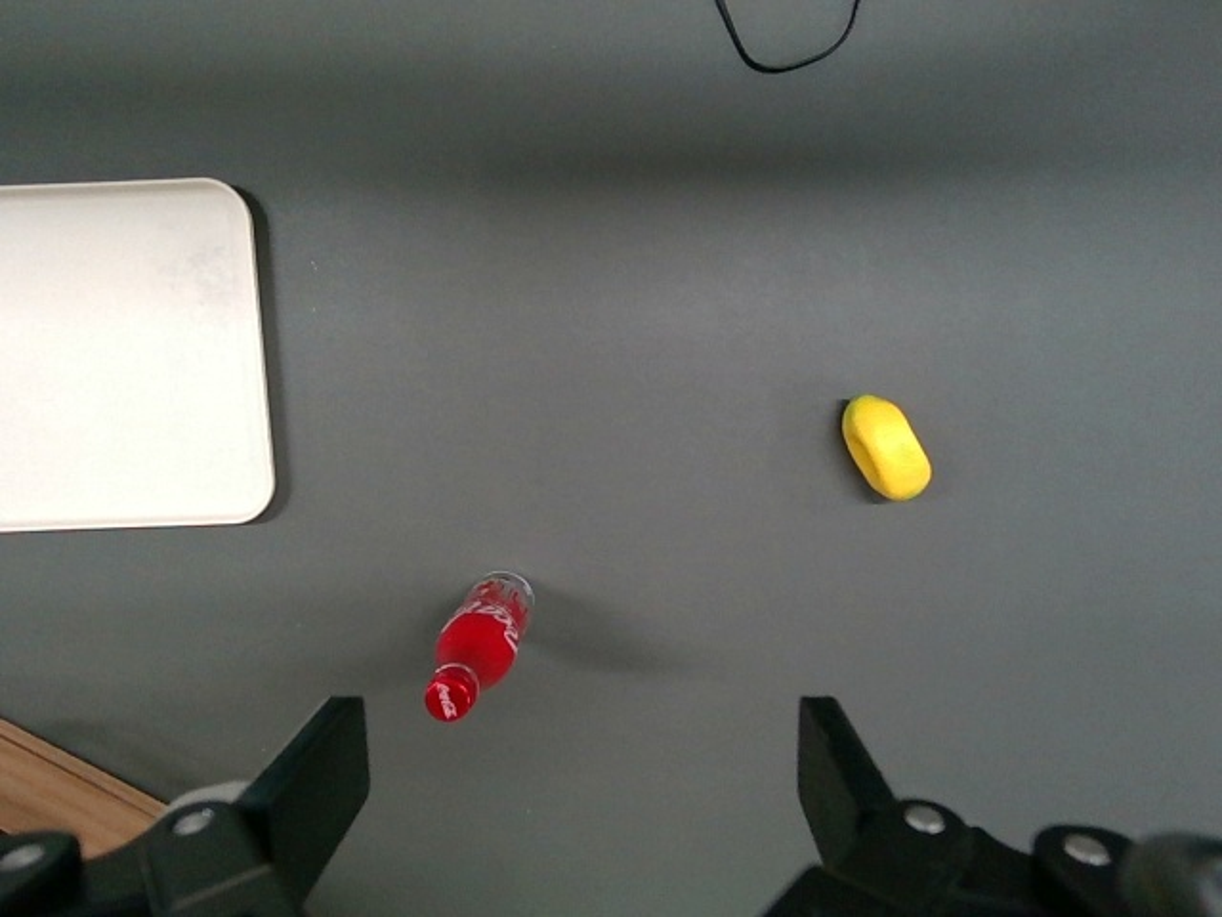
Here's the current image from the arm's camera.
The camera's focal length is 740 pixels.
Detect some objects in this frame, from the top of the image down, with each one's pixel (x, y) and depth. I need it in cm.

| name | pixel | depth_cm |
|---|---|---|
| white rectangular tray | [132, 373] | 58.4 |
| yellow toy | [879, 436] | 54.4 |
| red soda bottle | [476, 648] | 46.3 |
| brown wooden board | [42, 786] | 57.8 |

